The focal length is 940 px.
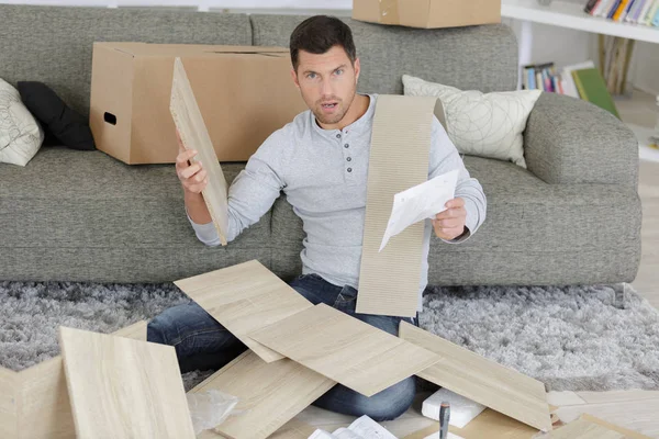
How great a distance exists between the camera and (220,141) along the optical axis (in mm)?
2650

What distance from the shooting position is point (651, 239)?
10.7 ft

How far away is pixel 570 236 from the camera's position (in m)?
2.57

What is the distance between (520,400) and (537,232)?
2.10 feet

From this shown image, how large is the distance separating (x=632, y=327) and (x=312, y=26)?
1211mm

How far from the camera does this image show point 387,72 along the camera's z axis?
9.95ft

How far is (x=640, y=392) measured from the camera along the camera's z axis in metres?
2.22

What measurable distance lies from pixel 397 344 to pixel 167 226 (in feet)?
2.57

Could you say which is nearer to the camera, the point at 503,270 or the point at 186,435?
the point at 186,435

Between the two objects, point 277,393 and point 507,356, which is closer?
point 277,393

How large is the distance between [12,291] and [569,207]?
5.10 feet

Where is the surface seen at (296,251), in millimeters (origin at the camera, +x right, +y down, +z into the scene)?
(-89, 86, 2506)

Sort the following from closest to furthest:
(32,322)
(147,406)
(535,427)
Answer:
(147,406) < (535,427) < (32,322)

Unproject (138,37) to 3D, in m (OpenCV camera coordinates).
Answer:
(-0.59, -0.56, 2.90)

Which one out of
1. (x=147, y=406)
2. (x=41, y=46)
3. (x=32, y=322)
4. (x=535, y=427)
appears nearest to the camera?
(x=147, y=406)

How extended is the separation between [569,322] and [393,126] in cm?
80

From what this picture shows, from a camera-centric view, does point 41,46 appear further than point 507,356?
Yes

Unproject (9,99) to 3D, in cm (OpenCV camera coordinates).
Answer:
(-92, -34, 269)

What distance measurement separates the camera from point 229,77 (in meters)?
2.61

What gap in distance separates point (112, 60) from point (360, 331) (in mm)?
1141

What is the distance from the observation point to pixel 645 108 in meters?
5.10

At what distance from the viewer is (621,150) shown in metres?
2.64

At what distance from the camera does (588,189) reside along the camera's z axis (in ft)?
8.53
